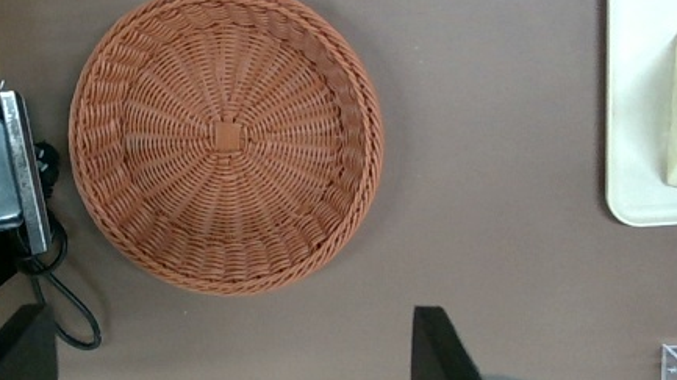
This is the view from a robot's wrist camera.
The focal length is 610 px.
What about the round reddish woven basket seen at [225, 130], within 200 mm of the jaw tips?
No
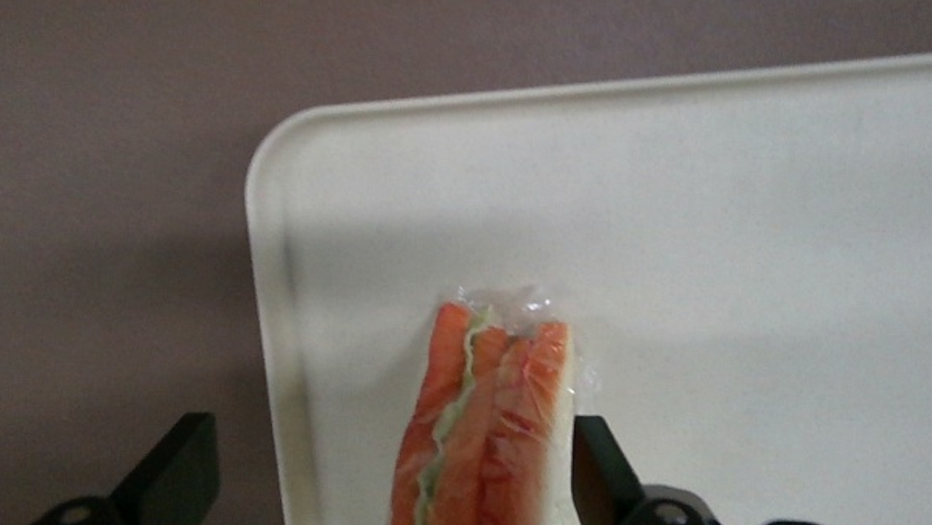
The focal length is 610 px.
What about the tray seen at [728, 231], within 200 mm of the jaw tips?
Yes
